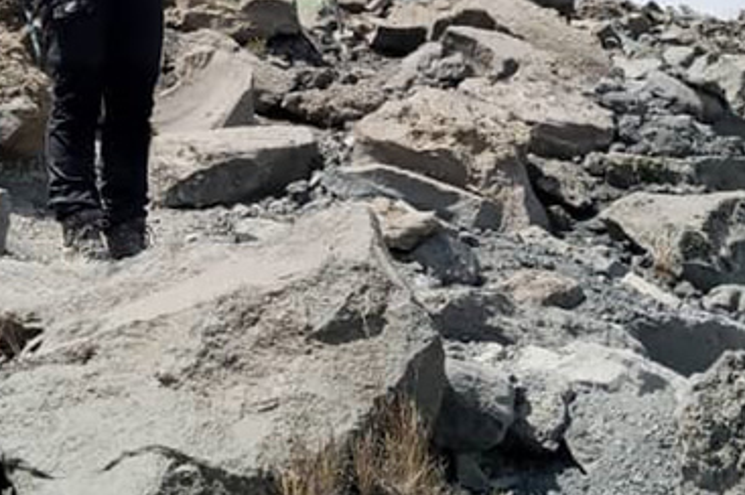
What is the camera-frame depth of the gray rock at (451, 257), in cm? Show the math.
Opposite edges: (429, 236), (478, 285)
Actual span parallel to the image plane ≈ 34.7 cm
Span in the image = √((478 - 429)² + (285 - 236)²) = 69 px
Focal length ≈ 1570 px
Distance = focal length · actual span / span in the image = 1570 · 34.7 / 69 = 789.6 cm
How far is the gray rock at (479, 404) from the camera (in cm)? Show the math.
Opposite edges: (473, 362), (473, 452)
Actual span parallel to the image plane ≈ 29.8 cm
Span in the image = 452 - 362 = 90 px
Distance = focal length · actual span / span in the image = 1570 · 29.8 / 90 = 519.8 cm
